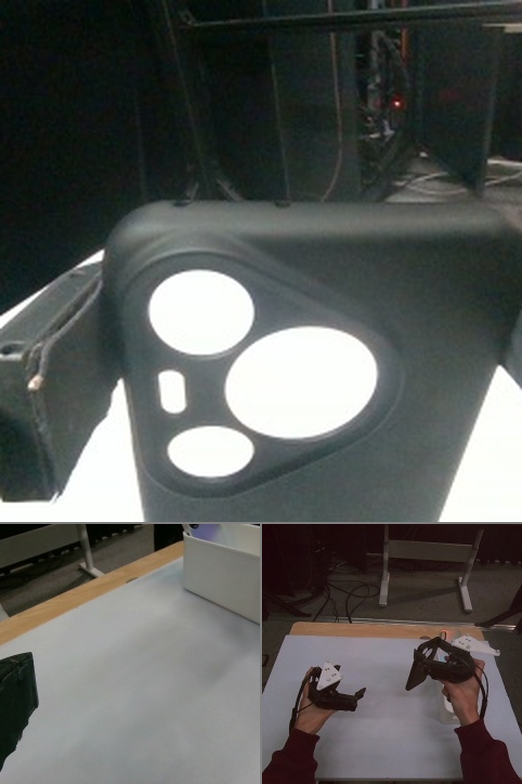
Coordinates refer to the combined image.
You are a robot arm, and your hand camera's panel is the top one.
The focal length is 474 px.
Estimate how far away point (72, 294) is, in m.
0.081
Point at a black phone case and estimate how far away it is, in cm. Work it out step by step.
Position in the image: (316, 368)
Edges: (122, 361), (497, 361)
Apparent size = 497 - 122 = 375 px
True size: about 7.1 cm
Distance = focal length * true size / apparent size = 474 * 7.1 / 375 = 9.0 cm
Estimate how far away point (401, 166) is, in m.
2.061
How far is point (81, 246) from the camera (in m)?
1.381
